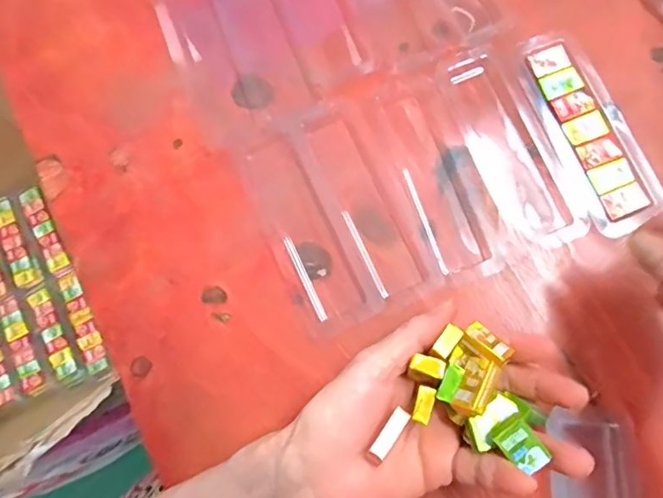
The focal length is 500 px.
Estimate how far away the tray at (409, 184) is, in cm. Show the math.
Endpoints: (332, 226), (545, 133)
Physical size ≈ 14.3 cm
Size in pixels = √((545 − 332)² + (226 − 133)²) = 232 px
Depth = focal length × physical size / size in pixels = 500 × 14.3 / 232 = 30.8 cm
